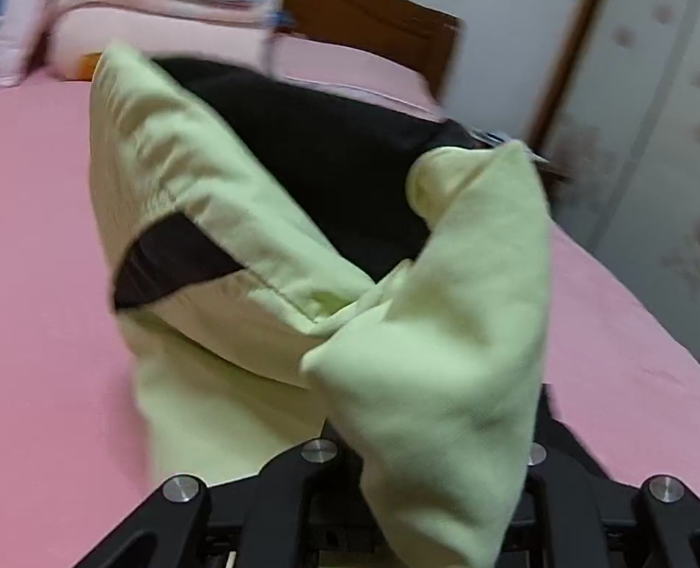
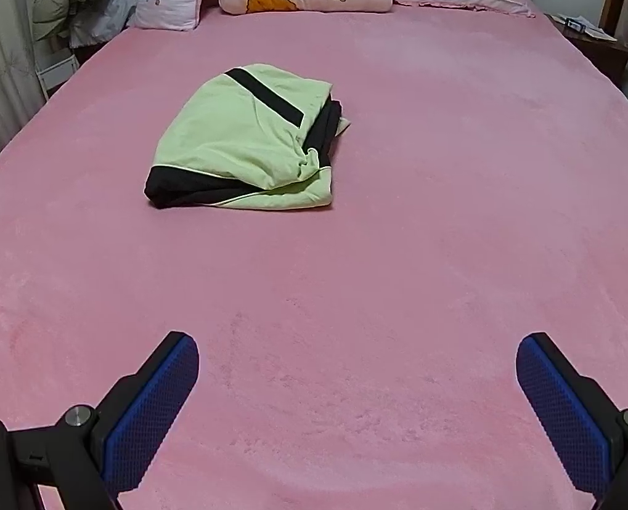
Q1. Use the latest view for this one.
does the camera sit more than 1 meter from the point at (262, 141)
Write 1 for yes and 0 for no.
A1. 0

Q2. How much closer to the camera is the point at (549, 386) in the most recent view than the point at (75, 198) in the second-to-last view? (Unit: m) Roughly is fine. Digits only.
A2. 0.45

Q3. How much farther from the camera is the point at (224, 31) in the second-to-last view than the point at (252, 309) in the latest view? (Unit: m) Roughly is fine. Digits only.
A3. 0.57

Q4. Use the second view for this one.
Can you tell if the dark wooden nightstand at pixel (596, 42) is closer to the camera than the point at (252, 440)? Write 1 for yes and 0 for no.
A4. 0

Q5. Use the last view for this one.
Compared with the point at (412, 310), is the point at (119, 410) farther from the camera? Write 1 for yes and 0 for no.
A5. 0

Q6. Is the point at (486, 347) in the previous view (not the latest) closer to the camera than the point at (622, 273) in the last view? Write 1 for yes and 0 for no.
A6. 1

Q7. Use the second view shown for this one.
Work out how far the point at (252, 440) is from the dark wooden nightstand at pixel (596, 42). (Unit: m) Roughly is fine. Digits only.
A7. 1.93

